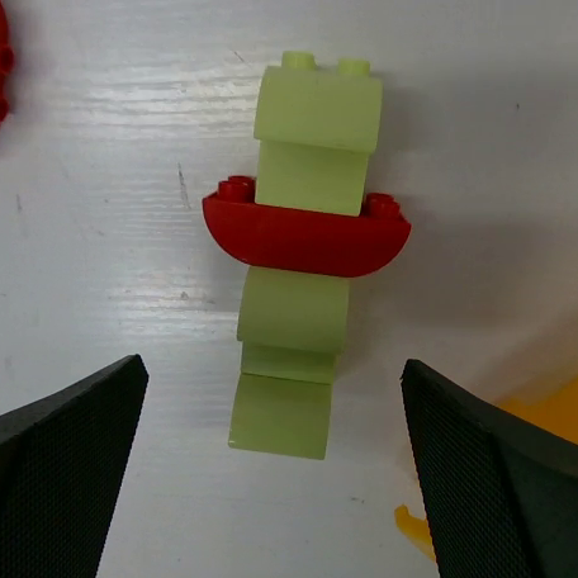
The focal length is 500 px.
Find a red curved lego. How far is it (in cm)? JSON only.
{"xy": [263, 235], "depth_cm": 15.0}
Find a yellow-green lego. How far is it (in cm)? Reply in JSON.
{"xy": [316, 126], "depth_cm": 13.4}
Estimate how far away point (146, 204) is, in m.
0.18
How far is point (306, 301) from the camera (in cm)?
15.5
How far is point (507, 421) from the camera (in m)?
0.10
